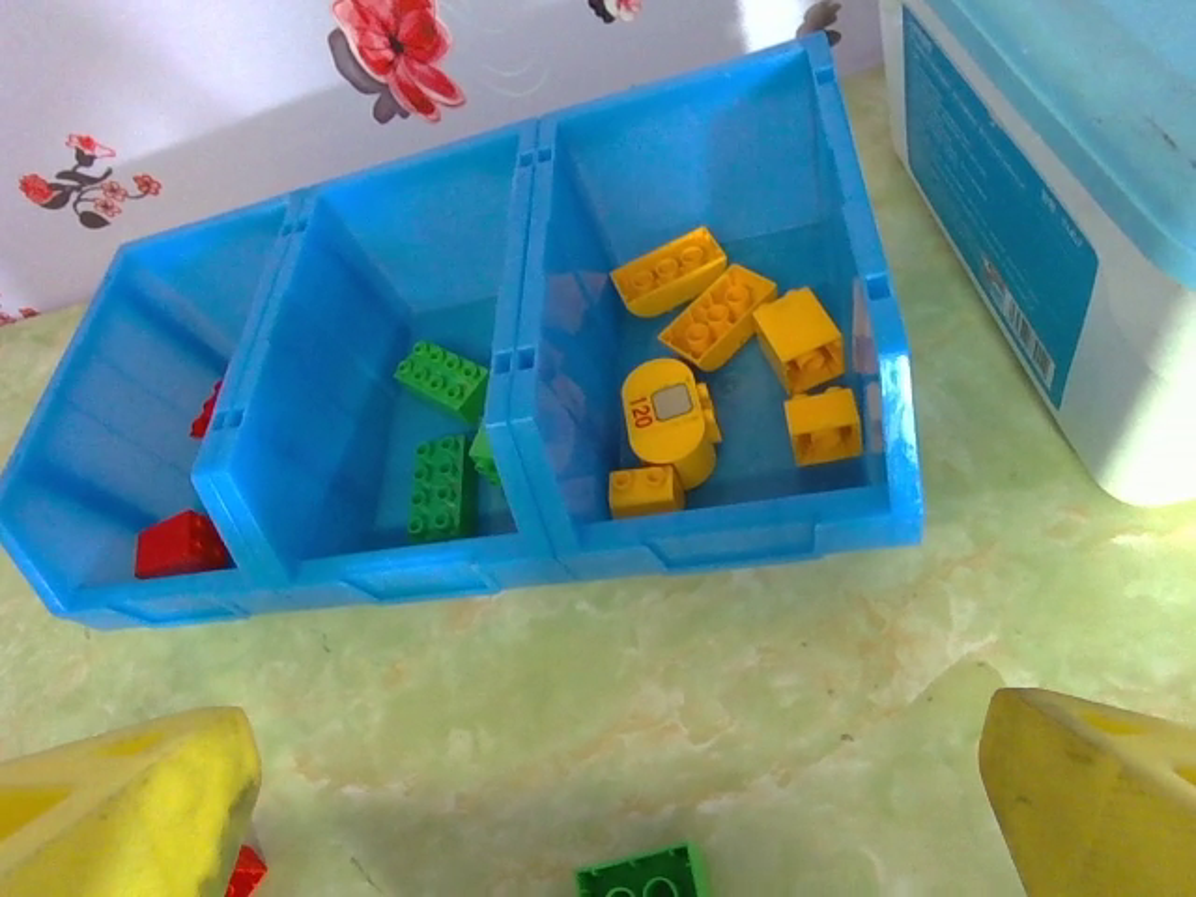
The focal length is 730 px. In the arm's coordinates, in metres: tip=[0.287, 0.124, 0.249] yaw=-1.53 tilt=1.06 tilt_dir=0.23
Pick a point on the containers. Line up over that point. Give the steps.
Containers: pixel (729, 539)
Going straight down, the gripper lands at: (820, 867)
Offset right in the picture ≈ -0.011 m
Offset up in the picture ≈ 0.119 m
Picture right, in the arm's axes = (cos(yaw), sin(yaw)) = (cos(-1.53), sin(-1.53)) = (0.041, -0.999)
Picture up, in the arm's axes = (-sin(yaw), cos(yaw)) = (0.999, 0.041)
Move = offset right · picture right + offset up · picture up = -0.011 · (0.041, -0.999) + 0.119 · (0.999, 0.041) = (0.118, 0.016) m
Target = tip + move = (0.287, 0.124) + (0.118, 0.016) = (0.405, 0.140) m
Distance to move = √(0.118² + 0.016²) = 0.119 m
Lined up already (within 0.02 m)? 0.119 ≥ 0.02, so no
